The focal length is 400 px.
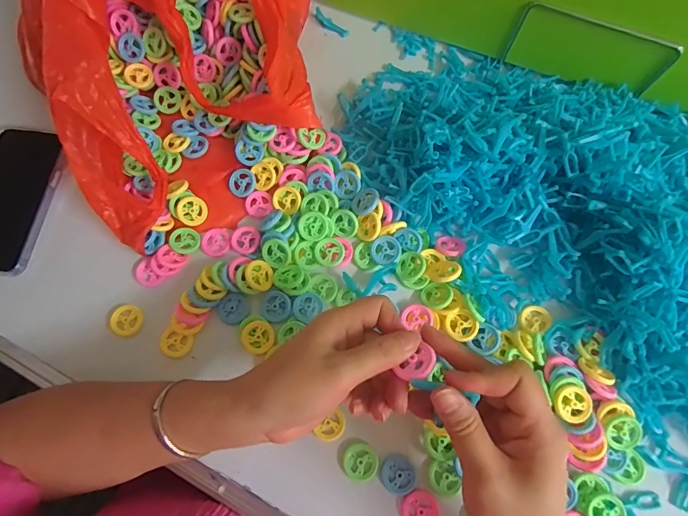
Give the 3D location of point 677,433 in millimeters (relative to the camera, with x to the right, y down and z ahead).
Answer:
(283, 150, 353)

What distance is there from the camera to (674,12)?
0.50 m

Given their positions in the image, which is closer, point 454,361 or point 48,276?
point 454,361

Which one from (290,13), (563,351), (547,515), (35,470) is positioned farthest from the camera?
(290,13)

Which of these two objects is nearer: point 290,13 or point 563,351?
point 563,351

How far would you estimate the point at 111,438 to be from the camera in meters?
0.27

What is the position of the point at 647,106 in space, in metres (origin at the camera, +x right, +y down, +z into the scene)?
(0.309, -0.155, 0.422)

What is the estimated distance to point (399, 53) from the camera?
48.2 cm

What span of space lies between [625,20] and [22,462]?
0.78 meters

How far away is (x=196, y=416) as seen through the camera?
0.25m

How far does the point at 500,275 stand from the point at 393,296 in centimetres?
10.5

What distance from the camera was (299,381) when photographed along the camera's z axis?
0.24 meters

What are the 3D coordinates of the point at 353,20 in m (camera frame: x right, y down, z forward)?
(0.010, -0.294, 0.494)

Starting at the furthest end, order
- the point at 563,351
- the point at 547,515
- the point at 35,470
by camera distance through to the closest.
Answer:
the point at 563,351, the point at 35,470, the point at 547,515

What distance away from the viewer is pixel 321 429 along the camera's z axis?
1.126 ft

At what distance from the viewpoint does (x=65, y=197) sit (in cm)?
40.8

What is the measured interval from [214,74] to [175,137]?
0.275ft

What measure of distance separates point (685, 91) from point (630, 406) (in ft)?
1.36

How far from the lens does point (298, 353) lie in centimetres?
25.1

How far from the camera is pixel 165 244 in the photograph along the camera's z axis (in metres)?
0.39

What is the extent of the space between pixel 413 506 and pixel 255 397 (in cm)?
17.9

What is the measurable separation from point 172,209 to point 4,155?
0.644 feet

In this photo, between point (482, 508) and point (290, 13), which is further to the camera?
point (290, 13)
